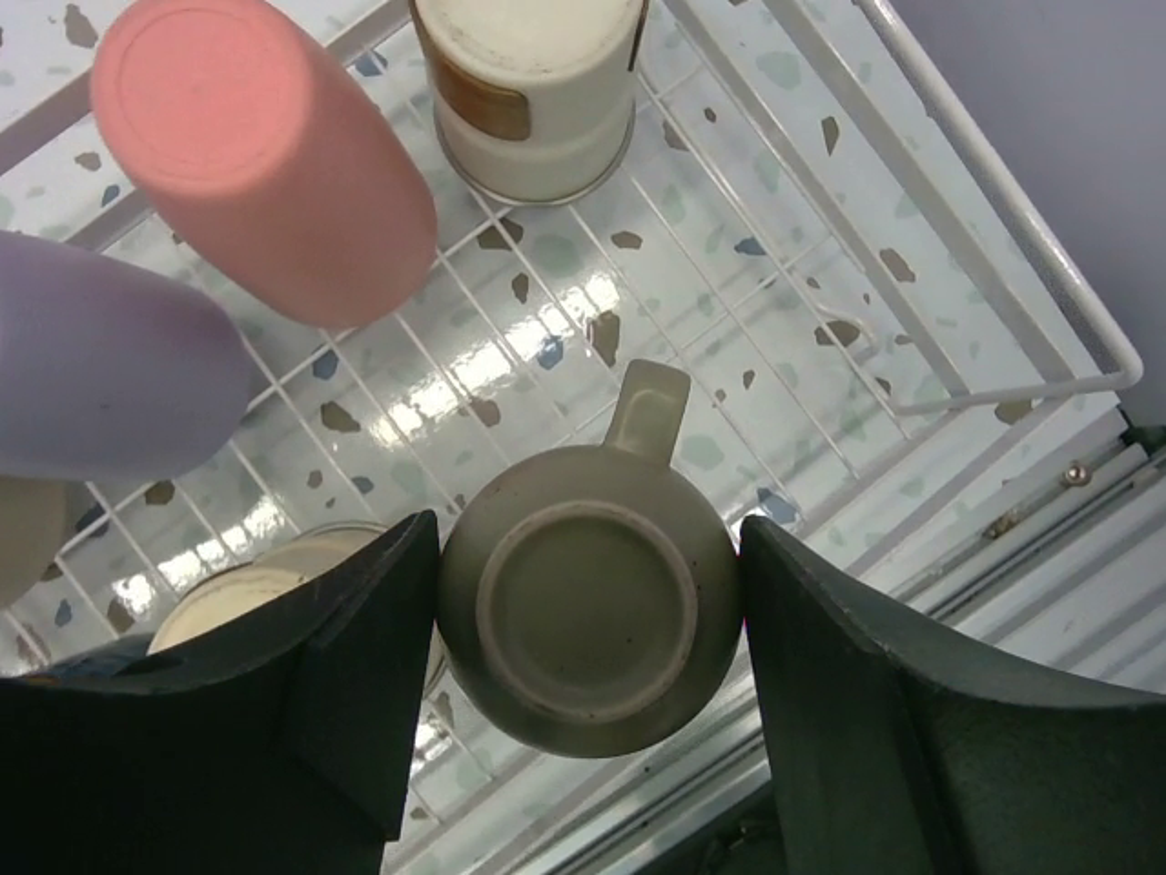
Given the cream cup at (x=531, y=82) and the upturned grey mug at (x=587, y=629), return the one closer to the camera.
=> the upturned grey mug
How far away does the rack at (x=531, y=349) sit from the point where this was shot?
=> 0.323m
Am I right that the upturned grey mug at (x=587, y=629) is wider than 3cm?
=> yes
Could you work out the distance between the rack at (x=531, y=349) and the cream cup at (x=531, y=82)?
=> 0.140m
